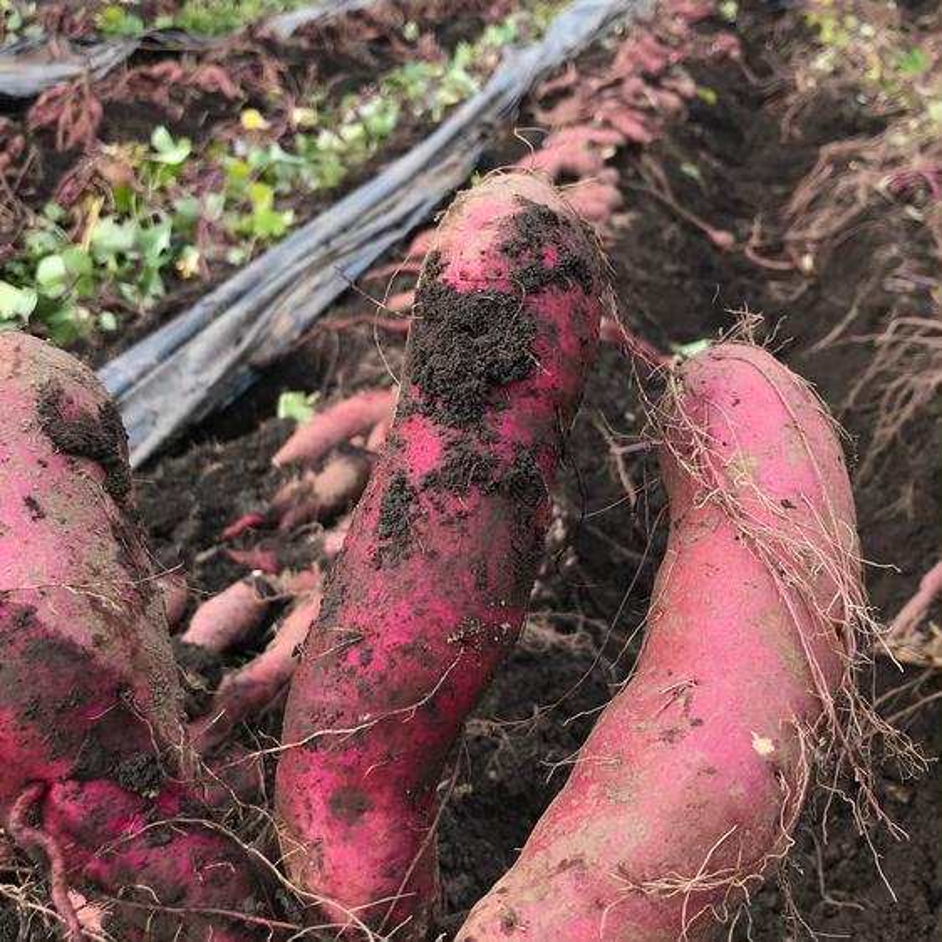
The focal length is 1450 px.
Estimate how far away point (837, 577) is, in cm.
45.4
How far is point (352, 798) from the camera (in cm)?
43.6
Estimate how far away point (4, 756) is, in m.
0.40
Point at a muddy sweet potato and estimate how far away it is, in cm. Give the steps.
Location: (438, 548)
Edges: (331, 917), (538, 180)
Size in the image = √((538 − 331)² + (917 − 180)²) = 766 px
Physical size ≈ 23.0 cm
Depth = focal length × physical size / size in the image = 1450 × 23.0 / 766 = 43.5 cm
